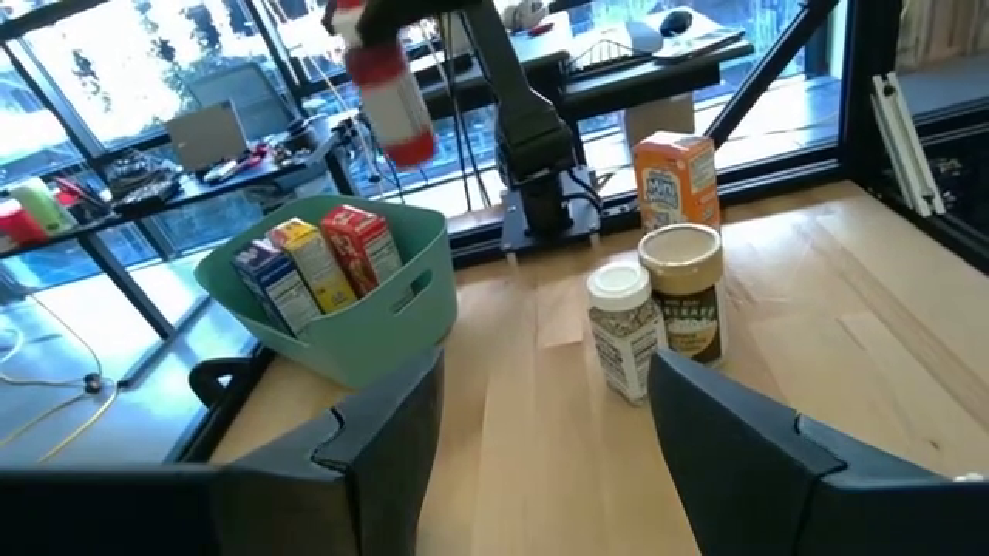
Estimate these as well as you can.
Question: Judging by the image, how wide do you think the small bottle @ (623, 314) is?
Answer: 50 mm

Question: From the camera, how far is the small bottle @ (623, 314)?
Answer: 353 mm

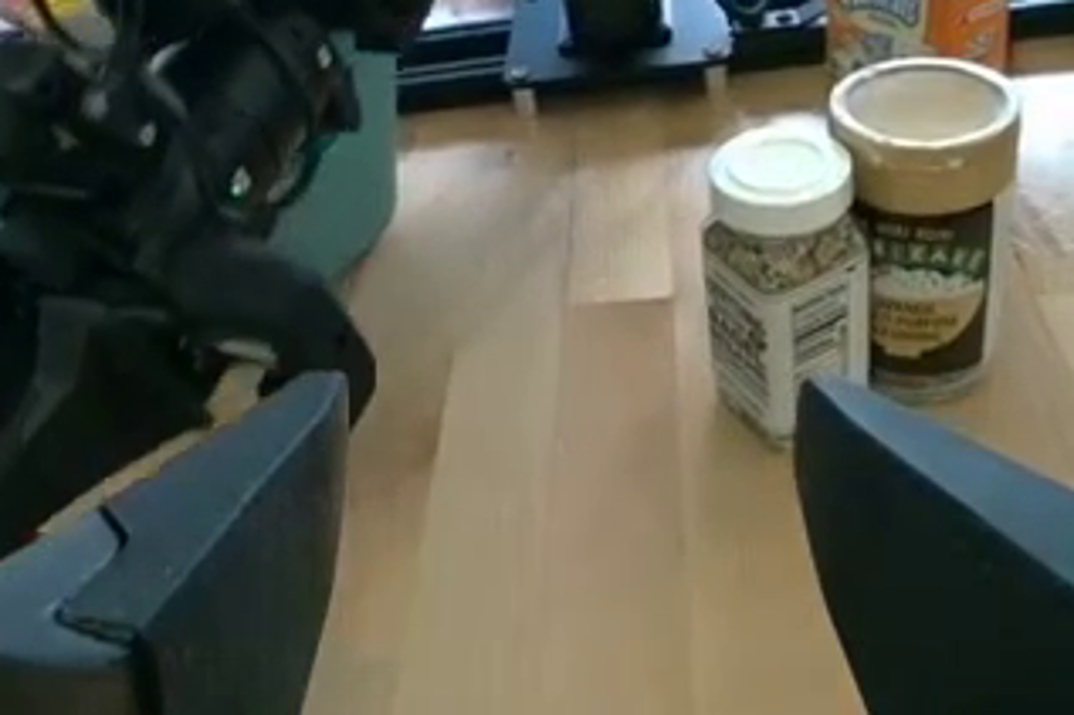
Question: Judging by the image, how wide do you think the white cap @ (777, 171) is?
Answer: 43 mm

Question: From the camera, how far is the small bottle @ (784, 249)?
Answer: 346 mm

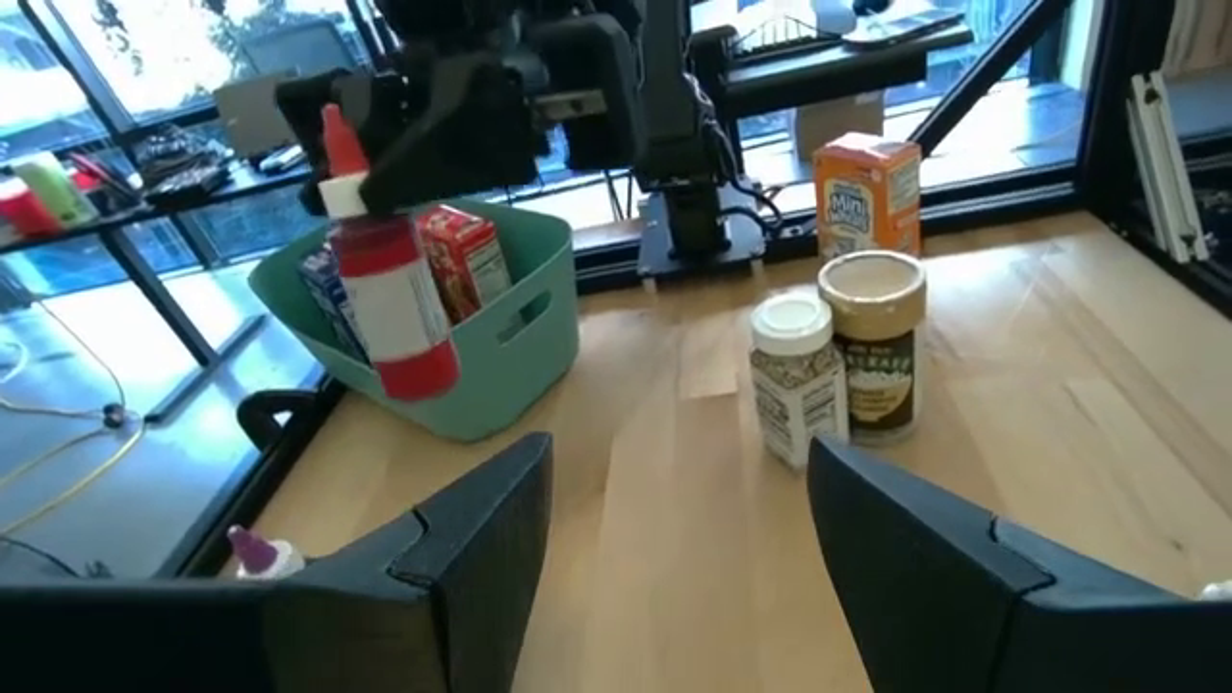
Question: From the camera, how far is the small bottle @ (272, 559)?
Answer: 303 mm

